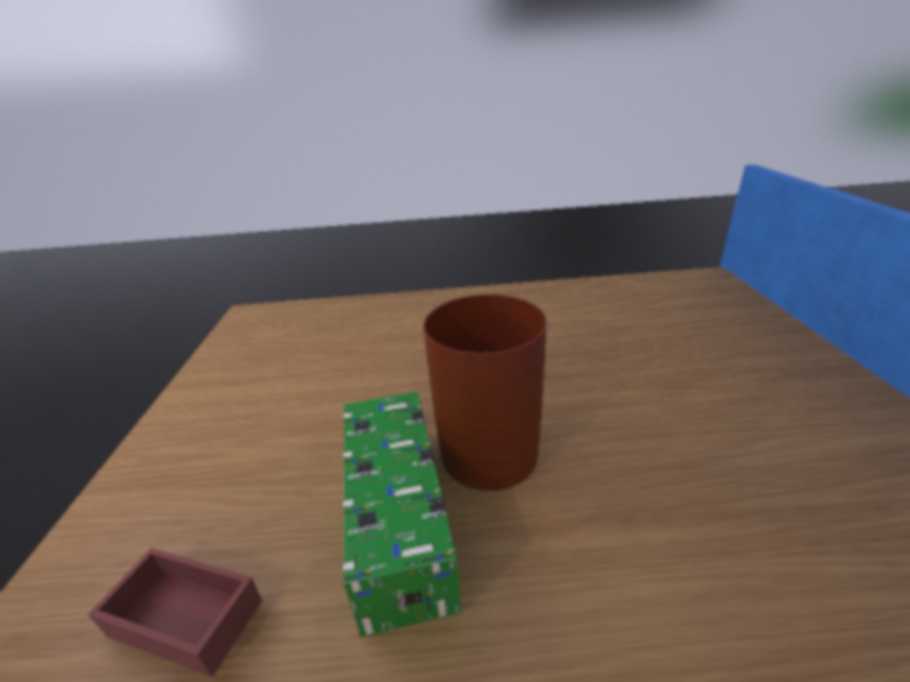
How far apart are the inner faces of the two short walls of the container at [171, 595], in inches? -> 4.0
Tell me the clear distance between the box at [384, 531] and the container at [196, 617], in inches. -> 3.3
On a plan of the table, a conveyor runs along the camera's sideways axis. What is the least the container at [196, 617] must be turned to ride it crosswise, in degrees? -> 70
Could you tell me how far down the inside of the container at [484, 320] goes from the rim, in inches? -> 6.8
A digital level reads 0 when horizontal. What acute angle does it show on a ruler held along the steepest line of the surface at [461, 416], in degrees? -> 89
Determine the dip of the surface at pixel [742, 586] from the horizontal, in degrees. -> 0
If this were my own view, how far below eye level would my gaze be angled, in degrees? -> 31
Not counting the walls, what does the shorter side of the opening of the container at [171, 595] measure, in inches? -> 2.1
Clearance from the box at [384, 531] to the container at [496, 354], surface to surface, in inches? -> 0.5
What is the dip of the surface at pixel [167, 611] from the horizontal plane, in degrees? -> 0
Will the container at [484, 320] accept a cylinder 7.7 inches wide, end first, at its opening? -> no
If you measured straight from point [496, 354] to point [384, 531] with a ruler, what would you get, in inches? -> 6.8
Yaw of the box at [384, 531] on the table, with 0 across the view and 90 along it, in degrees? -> 78
